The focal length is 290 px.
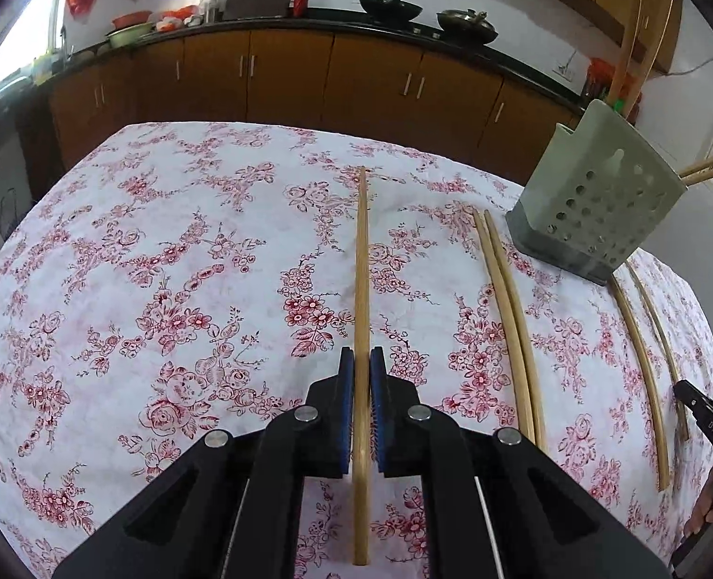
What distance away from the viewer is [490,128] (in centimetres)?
110.4

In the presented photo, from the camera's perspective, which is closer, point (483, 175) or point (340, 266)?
point (340, 266)

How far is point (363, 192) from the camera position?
211 mm

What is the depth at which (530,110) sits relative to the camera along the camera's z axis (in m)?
0.983

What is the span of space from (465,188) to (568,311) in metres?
0.151

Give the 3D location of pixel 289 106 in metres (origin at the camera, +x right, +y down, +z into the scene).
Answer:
(-0.313, -0.841, 1.125)

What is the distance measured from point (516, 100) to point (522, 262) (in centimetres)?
127.7

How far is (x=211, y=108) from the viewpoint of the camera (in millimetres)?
1113

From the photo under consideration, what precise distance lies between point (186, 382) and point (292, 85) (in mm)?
1346

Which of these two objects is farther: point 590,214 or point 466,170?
point 466,170

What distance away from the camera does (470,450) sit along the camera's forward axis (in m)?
0.065

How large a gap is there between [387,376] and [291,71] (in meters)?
1.359

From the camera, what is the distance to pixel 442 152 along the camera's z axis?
1245mm

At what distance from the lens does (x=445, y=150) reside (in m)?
1.235

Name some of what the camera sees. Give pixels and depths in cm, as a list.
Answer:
- wooden chopstick (361, 260): 16.4 cm
- pale green perforated utensil holder (597, 199): 15.7 cm
- floral tablecloth (173, 260): 14.6 cm

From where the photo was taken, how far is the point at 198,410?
0.337ft

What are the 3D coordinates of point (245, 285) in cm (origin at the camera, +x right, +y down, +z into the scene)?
(-5.9, -0.2, 14.6)

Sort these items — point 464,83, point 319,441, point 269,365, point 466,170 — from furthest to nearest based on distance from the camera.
point 464,83, point 466,170, point 269,365, point 319,441
